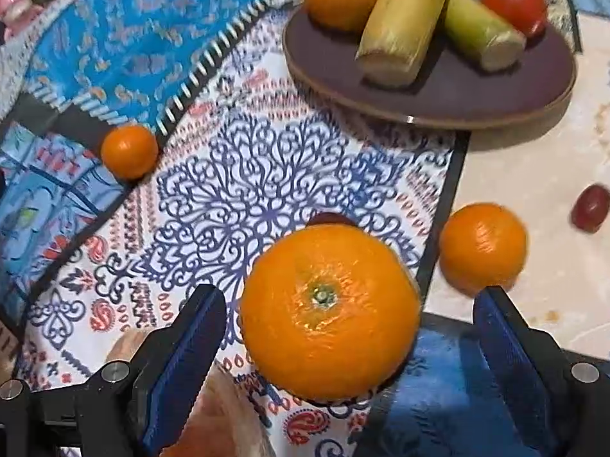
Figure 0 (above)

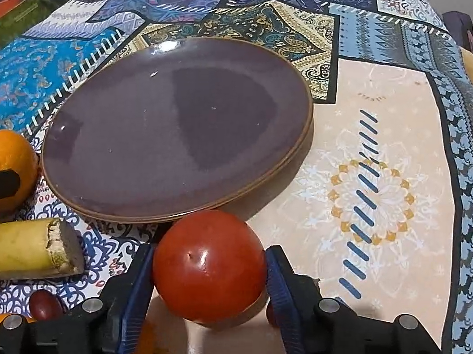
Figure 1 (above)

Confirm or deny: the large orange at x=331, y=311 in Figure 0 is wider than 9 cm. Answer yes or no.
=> No
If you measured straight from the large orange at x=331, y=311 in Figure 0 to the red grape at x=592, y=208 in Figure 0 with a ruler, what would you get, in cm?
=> 13.9
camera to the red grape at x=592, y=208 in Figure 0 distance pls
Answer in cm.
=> 16.9
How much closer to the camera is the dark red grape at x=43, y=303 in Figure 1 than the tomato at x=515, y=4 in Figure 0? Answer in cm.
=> 10.5
